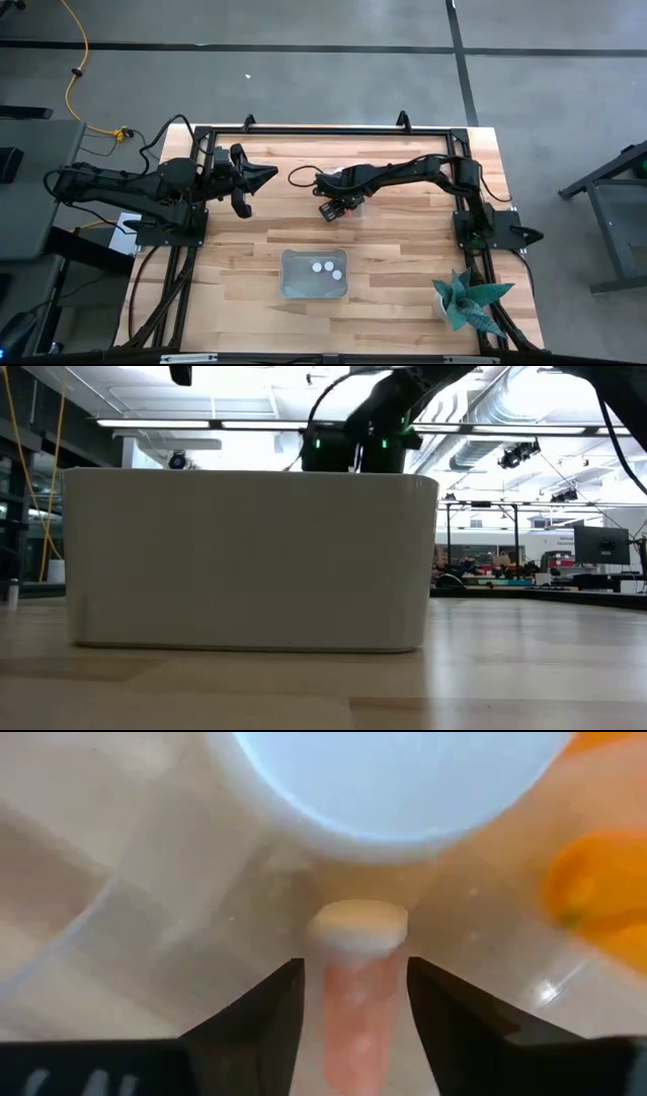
Prompt: Would you say the end effector should go up or down, in its camera view, to point directly at the small bottle at 356,1005? Reply in plain English.
Response: Down, in the image.

Prompt: how far away is the small bottle at 356,1005 from the camera in this shot
No need to be exact. Reply in plain English.
Response: It's roughly 12 cm from the lens.

